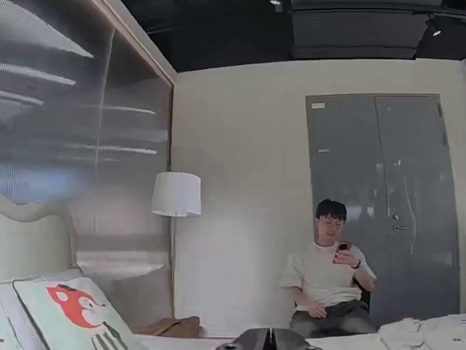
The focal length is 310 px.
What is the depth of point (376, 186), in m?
2.917
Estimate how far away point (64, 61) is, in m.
1.440
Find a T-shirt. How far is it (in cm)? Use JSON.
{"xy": [312, 269], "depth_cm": 186.1}
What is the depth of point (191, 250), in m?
2.913
